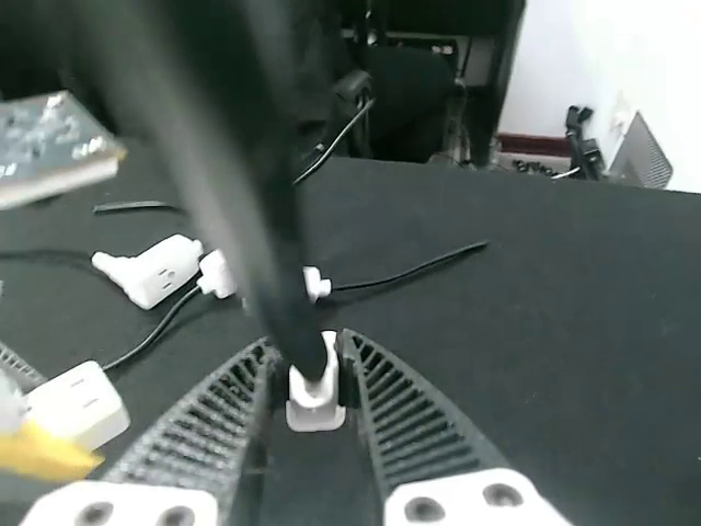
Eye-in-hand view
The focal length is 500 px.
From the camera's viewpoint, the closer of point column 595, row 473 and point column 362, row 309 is point column 595, row 473.
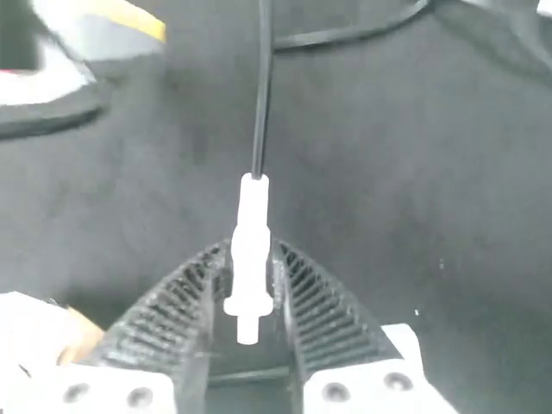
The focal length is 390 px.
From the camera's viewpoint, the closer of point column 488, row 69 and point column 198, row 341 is point column 198, row 341.
